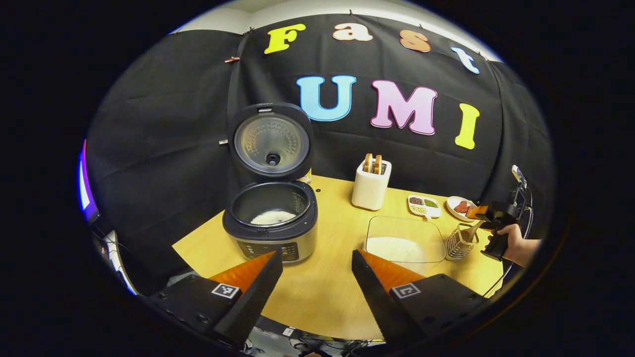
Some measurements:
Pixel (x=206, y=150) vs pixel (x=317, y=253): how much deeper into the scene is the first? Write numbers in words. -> Fifteen inches.
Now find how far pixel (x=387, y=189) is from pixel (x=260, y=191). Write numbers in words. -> Twenty-four inches.
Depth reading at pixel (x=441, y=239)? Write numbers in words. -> Fourteen inches.
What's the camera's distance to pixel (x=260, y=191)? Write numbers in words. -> Eighteen inches.
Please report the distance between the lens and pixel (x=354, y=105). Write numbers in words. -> Twenty-eight inches.
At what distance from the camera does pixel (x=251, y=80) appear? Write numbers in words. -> Thirty inches.
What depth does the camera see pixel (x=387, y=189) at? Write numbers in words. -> Twenty-nine inches.
